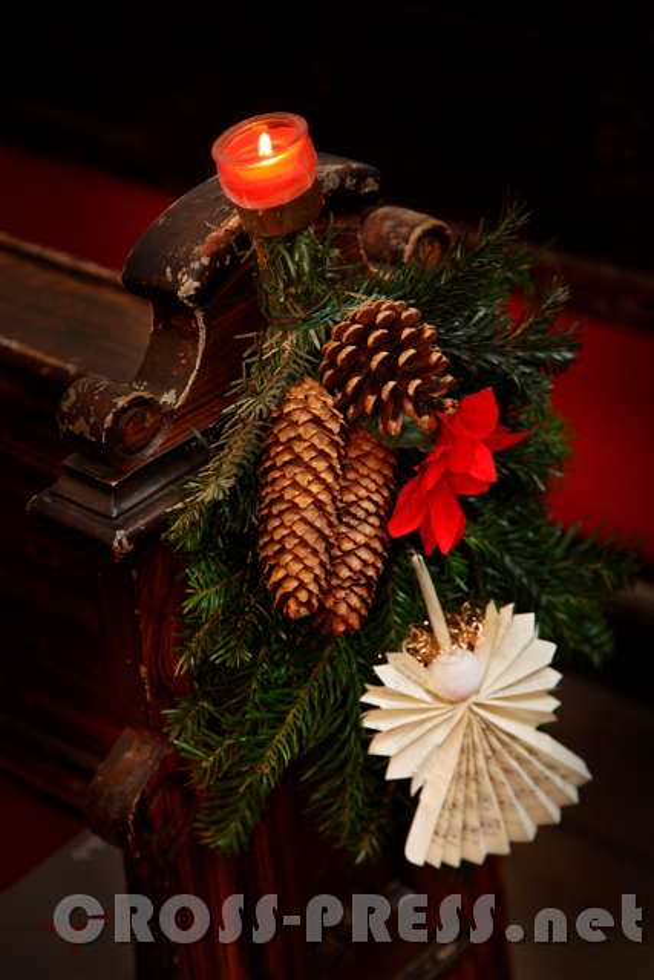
Tell me the distance between the evergreen sprig at (500,548) and the spot at (215,568).
(A) 0.06 m
(B) 0.20 m
(C) 0.11 m
(B)
Where along the depth axis is the red poinsettia blossom, counting from the camera?
(A) 1.20 m
(B) 2.51 m
(C) 0.57 m
(D) 5.24 m
(A)
Camera-to-paper angel ornament range?
(A) 2.26 m
(B) 1.22 m
(C) 0.66 m
(D) 0.36 m
(B)
Camera-to-small pine cone at (299,498) range?
(A) 0.76 m
(B) 2.89 m
(C) 1.85 m
(D) 1.19 m
(D)
